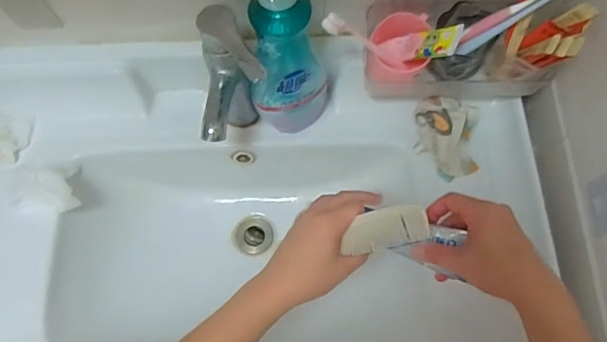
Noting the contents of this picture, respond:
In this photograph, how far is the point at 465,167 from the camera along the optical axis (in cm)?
66.8

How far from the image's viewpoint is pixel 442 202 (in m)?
0.444

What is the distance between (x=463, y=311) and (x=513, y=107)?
306 mm

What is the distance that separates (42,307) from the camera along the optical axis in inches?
24.20

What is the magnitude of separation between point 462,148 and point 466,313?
0.767 feet

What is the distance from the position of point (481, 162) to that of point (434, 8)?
0.718 feet

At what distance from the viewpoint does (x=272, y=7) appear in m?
0.507

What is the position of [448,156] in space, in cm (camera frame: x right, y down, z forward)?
(20.1, -1.9, 64.8)

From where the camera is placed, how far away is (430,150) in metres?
0.662

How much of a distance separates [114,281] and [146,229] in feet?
0.303

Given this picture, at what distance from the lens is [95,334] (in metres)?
0.637

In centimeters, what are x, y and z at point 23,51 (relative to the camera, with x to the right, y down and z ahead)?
(-39.8, -16.8, 71.4)

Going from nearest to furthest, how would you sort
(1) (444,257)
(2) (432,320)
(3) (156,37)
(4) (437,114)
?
(1) (444,257) → (2) (432,320) → (4) (437,114) → (3) (156,37)

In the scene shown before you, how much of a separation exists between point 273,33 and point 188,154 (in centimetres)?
30.2

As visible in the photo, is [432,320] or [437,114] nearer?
[432,320]

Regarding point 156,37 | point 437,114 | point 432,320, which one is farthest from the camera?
point 156,37

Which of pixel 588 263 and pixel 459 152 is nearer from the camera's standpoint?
pixel 588 263

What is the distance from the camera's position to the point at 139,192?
0.740 m

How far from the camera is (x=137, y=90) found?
0.713 meters

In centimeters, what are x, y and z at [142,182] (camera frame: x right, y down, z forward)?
(-24.5, 2.0, 74.1)

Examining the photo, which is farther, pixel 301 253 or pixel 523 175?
pixel 523 175

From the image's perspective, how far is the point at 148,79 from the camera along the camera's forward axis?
0.714 m

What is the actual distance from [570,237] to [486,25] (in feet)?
0.970
